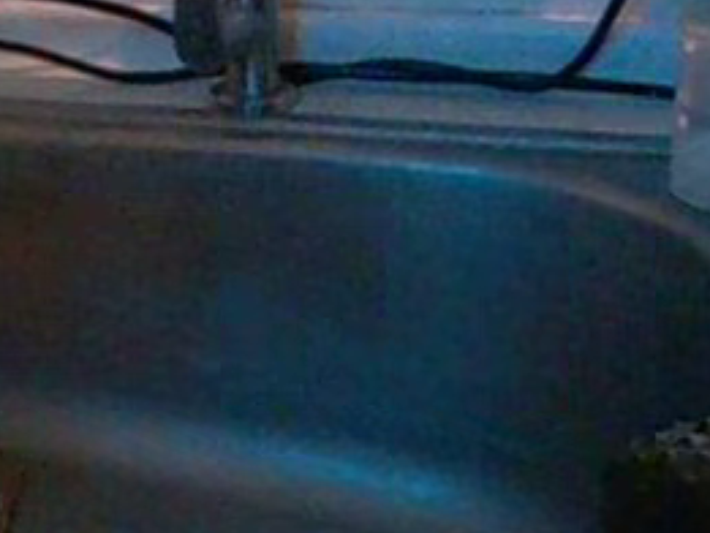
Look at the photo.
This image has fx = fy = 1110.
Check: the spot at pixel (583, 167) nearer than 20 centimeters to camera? No
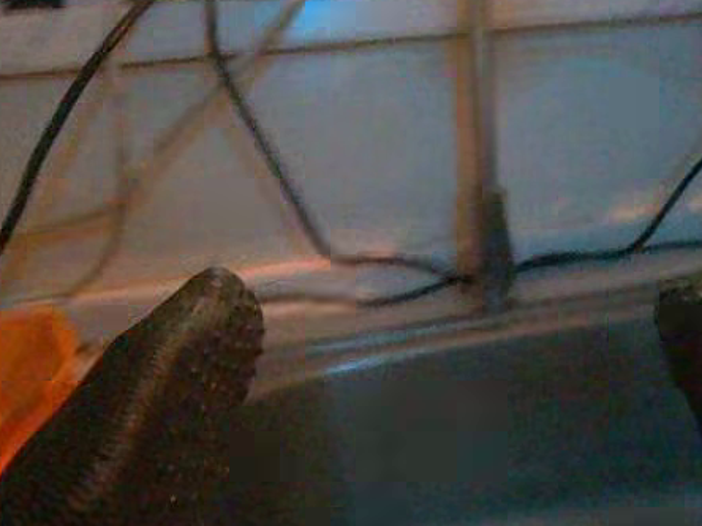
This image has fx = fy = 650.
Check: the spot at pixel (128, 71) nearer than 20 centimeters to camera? No
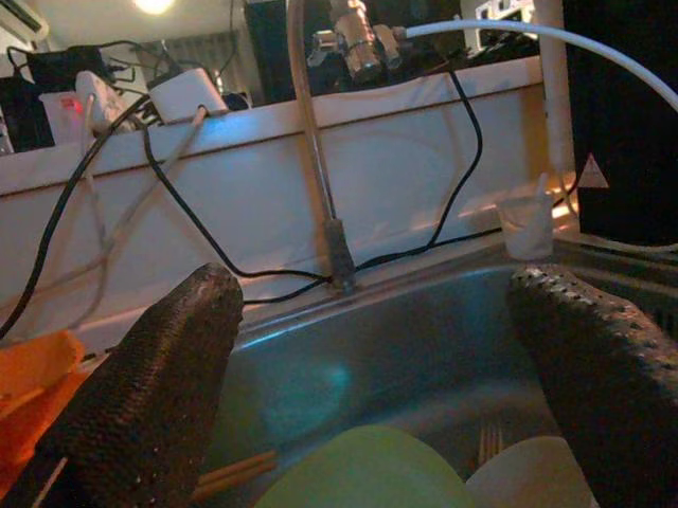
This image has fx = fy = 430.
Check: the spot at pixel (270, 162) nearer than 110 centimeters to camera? Yes
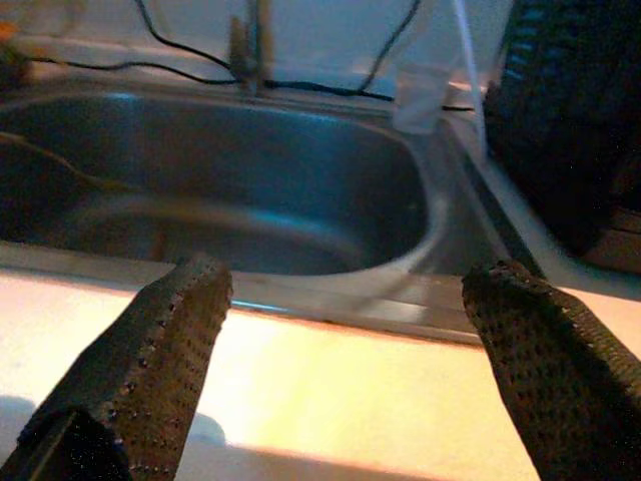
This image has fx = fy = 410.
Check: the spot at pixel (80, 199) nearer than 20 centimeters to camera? No
